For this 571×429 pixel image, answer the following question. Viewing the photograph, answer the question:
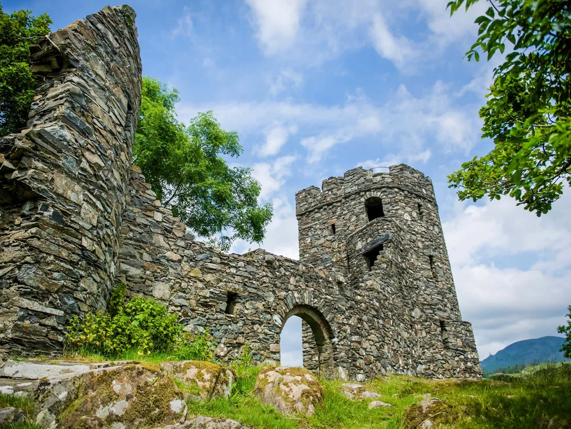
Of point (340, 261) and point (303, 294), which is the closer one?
point (303, 294)

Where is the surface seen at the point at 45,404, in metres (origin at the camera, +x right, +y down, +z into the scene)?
(-2.19, 1.74, 3.34)

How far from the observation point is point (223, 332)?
7.98 metres

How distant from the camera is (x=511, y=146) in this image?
468 cm

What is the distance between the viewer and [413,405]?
504 centimetres

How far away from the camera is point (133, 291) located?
7.13 meters

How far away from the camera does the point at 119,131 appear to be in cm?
689

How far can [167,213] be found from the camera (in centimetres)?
820

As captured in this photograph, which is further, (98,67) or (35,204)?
(98,67)

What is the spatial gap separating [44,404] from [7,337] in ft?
4.24

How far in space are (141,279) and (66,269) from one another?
7.94 ft

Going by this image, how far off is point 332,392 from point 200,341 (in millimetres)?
2674

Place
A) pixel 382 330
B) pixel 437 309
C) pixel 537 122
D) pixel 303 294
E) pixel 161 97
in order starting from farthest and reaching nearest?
pixel 161 97
pixel 437 309
pixel 382 330
pixel 303 294
pixel 537 122

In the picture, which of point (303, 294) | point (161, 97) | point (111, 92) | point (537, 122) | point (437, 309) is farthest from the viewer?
point (161, 97)

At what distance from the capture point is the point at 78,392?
3454 mm

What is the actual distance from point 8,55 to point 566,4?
13.4m

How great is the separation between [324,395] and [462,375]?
11170mm

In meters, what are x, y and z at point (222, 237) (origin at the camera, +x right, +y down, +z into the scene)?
(-3.22, 1.15, 18.81)

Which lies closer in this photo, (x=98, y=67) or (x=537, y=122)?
(x=537, y=122)

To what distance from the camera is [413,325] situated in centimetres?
1386

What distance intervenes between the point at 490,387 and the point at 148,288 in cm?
636

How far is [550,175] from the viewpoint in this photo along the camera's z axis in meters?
4.44

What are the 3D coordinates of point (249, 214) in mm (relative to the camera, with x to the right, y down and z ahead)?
(-1880, 3, 19224)
